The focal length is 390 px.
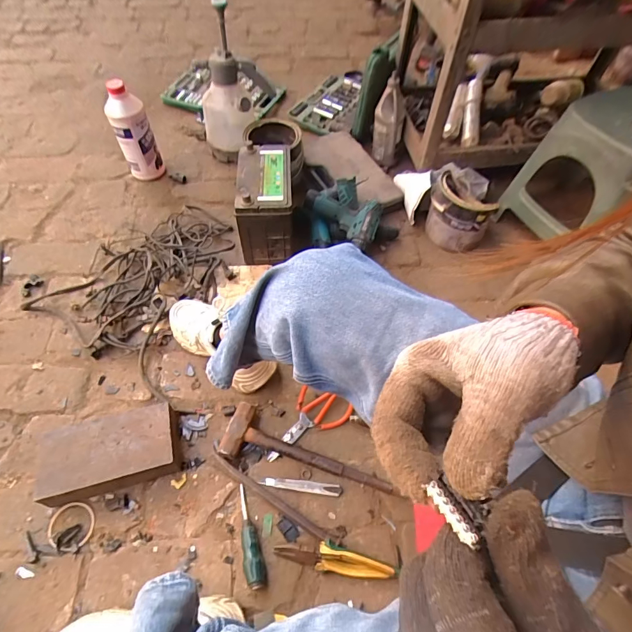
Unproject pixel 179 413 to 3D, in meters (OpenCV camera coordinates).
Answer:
(-0.265, 0.188, 0.762)

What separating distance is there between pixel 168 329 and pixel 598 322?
2.507 ft

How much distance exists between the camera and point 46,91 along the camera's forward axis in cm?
111.6

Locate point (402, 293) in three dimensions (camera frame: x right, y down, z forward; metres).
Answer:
(0.091, -0.023, 0.414)

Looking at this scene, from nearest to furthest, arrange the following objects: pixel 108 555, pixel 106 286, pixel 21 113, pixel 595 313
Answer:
1. pixel 595 313
2. pixel 108 555
3. pixel 106 286
4. pixel 21 113

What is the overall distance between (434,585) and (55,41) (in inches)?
62.46

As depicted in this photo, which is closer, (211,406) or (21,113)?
(211,406)

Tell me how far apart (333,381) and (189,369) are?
448 mm

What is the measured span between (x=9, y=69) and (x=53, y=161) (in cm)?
38.3

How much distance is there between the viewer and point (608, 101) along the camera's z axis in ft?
2.939

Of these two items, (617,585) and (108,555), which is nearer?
(617,585)

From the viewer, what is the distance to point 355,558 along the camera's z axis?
2.022ft

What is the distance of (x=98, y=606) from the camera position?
0.609 m

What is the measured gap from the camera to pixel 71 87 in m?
1.117

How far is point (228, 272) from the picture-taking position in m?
0.902

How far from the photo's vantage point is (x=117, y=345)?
806 mm

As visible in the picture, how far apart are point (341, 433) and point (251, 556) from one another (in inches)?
10.02

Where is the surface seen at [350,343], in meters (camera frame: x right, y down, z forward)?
(0.034, 0.028, 0.398)

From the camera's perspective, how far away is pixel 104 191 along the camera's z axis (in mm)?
1001

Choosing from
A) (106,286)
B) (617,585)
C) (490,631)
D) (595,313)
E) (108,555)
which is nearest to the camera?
(490,631)

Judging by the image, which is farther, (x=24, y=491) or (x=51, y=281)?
(x=51, y=281)

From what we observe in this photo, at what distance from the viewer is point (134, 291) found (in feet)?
2.833

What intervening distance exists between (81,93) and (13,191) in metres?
0.359
